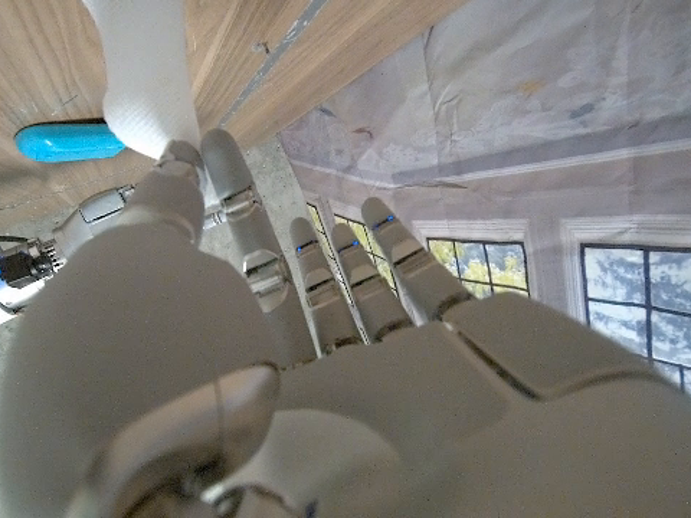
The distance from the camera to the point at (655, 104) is 13.8 inches.
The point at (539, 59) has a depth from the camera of 16.0 inches.
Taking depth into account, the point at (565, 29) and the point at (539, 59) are 1.2 inches apart.
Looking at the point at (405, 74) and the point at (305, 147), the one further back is the point at (305, 147).
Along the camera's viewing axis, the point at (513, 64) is 16.7 inches out.
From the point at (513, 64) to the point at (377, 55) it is 7.4 inches.
